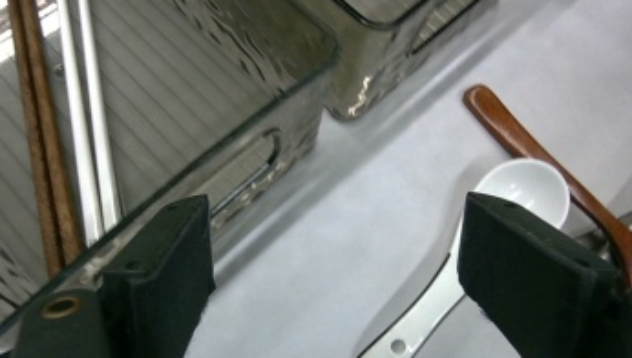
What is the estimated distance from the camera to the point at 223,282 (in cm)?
18.6

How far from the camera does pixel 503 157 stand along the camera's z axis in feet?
0.742

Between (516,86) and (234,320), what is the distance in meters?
0.210

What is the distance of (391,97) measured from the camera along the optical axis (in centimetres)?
23.3

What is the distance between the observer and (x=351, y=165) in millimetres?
215

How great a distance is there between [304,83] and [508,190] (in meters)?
0.125

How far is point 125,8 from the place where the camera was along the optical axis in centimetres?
23.6

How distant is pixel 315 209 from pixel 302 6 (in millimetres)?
96

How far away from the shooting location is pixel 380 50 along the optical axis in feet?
0.546

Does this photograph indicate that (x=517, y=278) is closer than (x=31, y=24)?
Yes

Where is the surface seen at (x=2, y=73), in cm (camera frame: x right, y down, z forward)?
(-17.2, -5.8, 21.3)

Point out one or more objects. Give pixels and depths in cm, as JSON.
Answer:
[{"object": "white spoon", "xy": [431, 307], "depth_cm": 18.1}, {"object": "chopsticks", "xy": [55, 137], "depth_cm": 19.7}, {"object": "table", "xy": [320, 274], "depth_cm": 19.2}]

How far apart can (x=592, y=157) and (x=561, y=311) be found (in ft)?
0.665

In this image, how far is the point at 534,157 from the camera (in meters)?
0.217

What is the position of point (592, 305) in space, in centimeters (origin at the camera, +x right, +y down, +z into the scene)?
(4.6, 2.1, 6.6)

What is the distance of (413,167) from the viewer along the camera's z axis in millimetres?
218

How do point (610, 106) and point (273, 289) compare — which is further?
point (610, 106)

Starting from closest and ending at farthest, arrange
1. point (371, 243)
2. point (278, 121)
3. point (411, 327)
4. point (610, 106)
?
point (278, 121), point (411, 327), point (371, 243), point (610, 106)
